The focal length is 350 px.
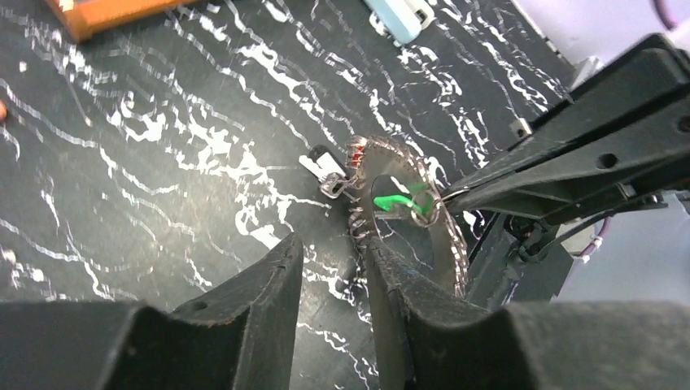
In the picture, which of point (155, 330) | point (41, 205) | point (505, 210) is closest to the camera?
point (155, 330)

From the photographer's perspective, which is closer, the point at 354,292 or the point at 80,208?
the point at 80,208

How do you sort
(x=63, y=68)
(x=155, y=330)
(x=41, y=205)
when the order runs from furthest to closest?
1. (x=63, y=68)
2. (x=41, y=205)
3. (x=155, y=330)

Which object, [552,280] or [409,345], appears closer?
[409,345]

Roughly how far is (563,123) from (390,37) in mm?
291

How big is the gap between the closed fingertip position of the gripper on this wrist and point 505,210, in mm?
129

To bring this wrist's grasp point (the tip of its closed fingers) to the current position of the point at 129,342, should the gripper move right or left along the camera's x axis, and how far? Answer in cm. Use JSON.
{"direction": "left", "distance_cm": 1.8}

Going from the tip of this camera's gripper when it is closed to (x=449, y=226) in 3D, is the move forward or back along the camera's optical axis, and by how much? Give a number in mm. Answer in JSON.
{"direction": "forward", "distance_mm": 53}

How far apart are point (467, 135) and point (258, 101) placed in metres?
0.259

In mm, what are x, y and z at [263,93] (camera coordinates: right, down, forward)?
(-74, -103, 344)

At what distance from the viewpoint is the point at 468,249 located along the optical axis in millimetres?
402

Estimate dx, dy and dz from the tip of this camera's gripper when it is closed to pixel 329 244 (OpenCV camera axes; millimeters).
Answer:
(-6, 27, 188)

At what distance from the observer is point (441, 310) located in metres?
0.071

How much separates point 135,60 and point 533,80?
516mm

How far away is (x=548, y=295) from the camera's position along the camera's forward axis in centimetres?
43.2

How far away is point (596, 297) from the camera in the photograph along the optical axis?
46.8cm

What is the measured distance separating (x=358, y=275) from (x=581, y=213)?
19.3 cm

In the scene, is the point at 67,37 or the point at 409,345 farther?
the point at 67,37

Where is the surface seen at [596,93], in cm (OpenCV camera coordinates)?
(13.3, -5.4, 18.0)

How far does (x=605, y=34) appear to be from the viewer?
55.2 centimetres

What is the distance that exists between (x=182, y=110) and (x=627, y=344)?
33.7cm

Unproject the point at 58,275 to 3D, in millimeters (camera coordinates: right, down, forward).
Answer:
(-203, 55, 251)

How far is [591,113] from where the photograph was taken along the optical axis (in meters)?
0.180

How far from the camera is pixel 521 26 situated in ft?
1.764

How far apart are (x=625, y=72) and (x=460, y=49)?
1.076 feet

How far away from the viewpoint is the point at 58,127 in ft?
0.889

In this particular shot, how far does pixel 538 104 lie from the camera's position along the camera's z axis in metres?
0.510
